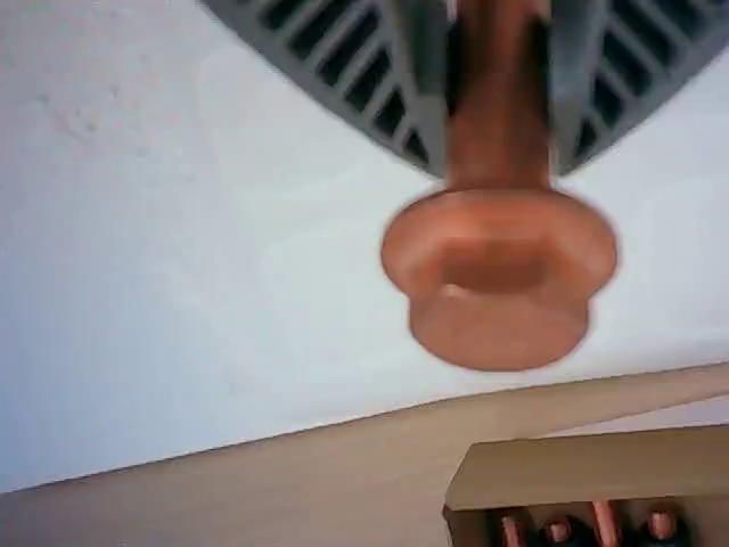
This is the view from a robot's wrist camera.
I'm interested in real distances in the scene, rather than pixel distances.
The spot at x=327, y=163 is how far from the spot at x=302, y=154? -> 0.8 in.
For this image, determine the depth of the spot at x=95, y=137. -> 14.4 in.
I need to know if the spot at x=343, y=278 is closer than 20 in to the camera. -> Yep.
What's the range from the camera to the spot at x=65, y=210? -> 13.7 in.
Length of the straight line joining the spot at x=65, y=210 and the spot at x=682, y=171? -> 17.4 in.
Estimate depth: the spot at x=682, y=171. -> 15.1 in.
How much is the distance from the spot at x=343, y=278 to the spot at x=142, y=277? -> 5.4 in.
